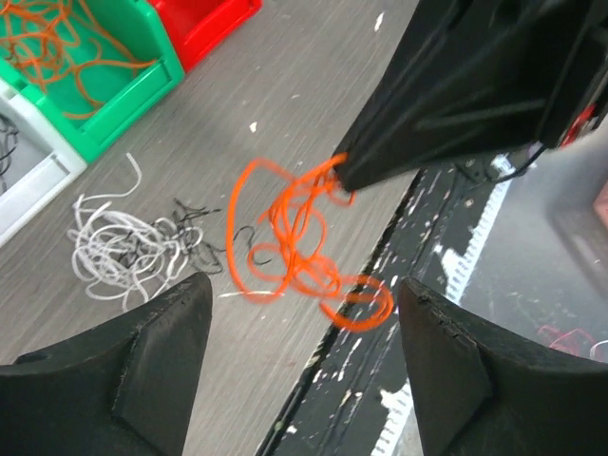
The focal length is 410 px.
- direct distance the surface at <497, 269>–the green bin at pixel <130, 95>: 48.4 cm
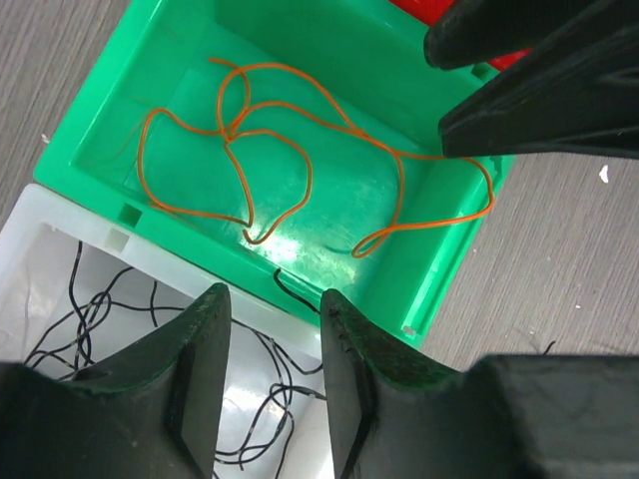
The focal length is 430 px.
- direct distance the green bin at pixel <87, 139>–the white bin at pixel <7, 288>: 5.9 cm
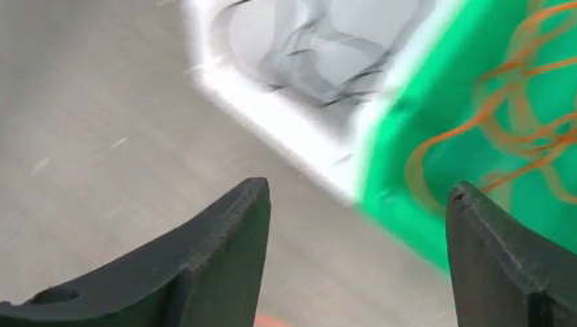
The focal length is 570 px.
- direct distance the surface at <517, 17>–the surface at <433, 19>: 6.9 cm
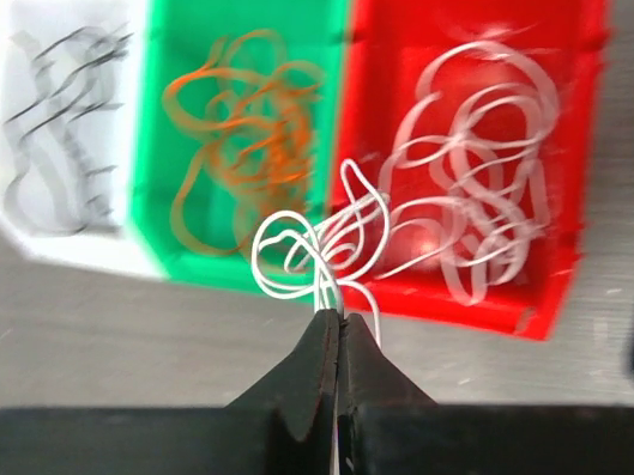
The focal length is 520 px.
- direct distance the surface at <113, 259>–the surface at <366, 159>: 18.1 cm
